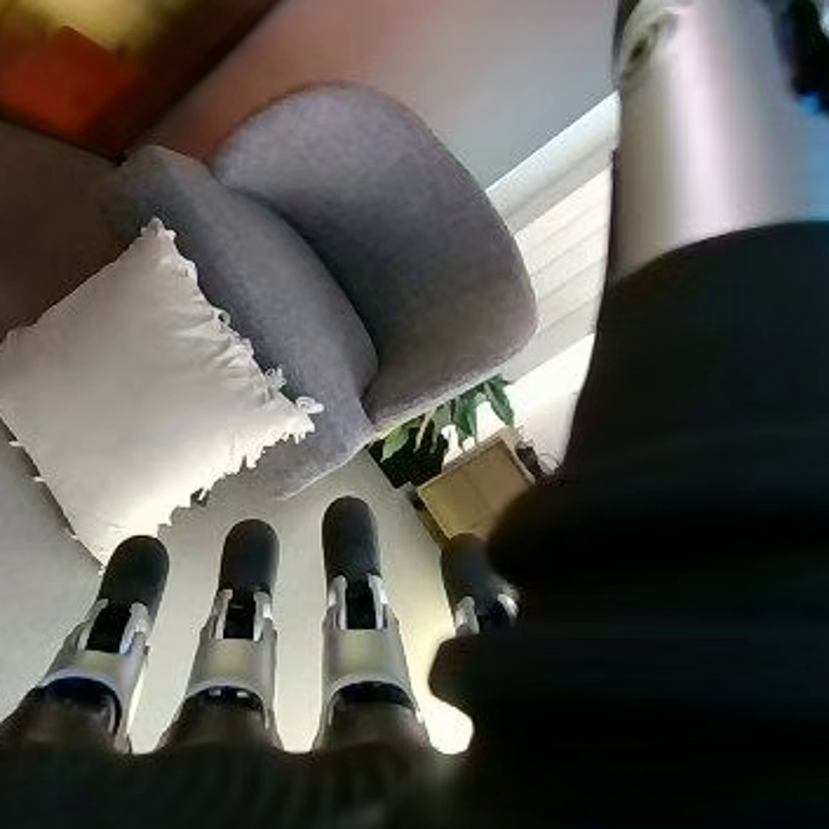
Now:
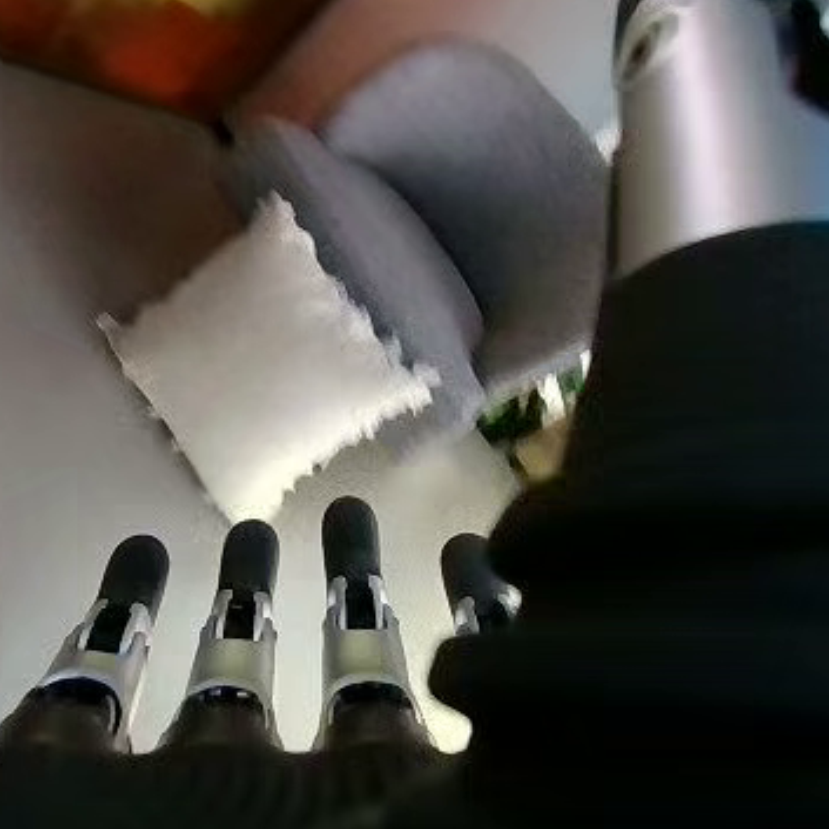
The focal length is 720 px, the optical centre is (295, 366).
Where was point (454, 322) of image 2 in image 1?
[343, 355]
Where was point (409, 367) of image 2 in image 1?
[293, 398]
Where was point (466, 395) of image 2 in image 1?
[352, 426]
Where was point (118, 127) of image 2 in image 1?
[7, 154]
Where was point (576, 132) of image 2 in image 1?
[467, 181]
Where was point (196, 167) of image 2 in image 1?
[92, 200]
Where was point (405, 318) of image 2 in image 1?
[291, 349]
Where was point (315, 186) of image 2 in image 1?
[201, 215]
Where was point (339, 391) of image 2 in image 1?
[217, 421]
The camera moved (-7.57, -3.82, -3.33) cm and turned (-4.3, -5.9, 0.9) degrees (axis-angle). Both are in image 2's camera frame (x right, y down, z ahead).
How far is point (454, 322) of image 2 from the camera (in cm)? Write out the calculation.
Match in image 1: (343, 355)
Lens distortion: small
Corrected for the turn = (343, 355) rotated by (4.3, 5.9, -0.9) degrees = (418, 299)
Shift in x = 418 − 454 = -36 px
Pixels from centre = 418 − 295 = 123 px
Depth = (focal length × move right − pixels from centre × move ahead) ÷ shift = (720 × (-7.57) − 123 × (-3.33)) ÷ (-36) = (-5450.4 − (-409.59)) ÷ (-36) = -5040.81 ÷ (-36) = 140.0 cm
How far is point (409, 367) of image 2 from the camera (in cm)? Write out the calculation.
Match in image 1: (293, 398)
Lens distortion: small
Corrected for the turn = (293, 398) rotated by (4.3, 5.9, -0.9) degrees = (367, 343)
Shift in x = 367 − 409 = -42 px
Pixels from centre = 367 − 295 = 72 px
Depth = (focal length × move right − pixels from centre × move ahead) ÷ shift = (720 × (-7.57) − 72 × (-3.33)) ÷ (-42) = (-5450.4 − (-239.76)) ÷ (-42) = -5210.64 ÷ (-42) = 124.1 cm
